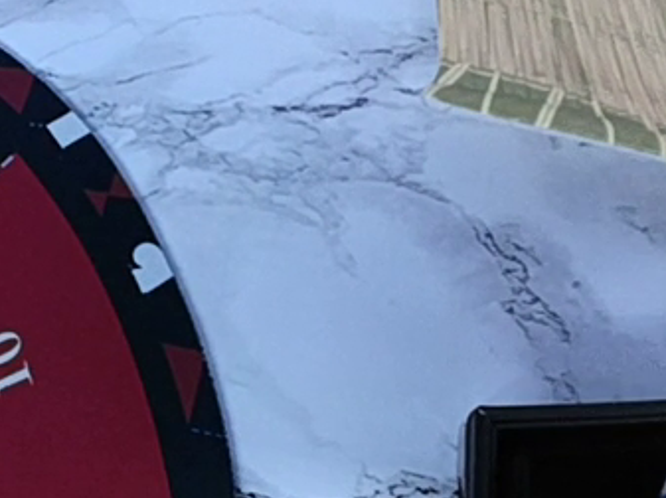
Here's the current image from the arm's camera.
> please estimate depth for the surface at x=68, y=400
18.5 cm.
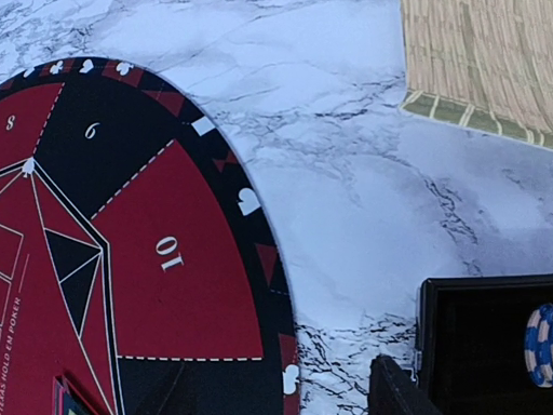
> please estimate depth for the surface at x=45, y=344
20.5 cm.
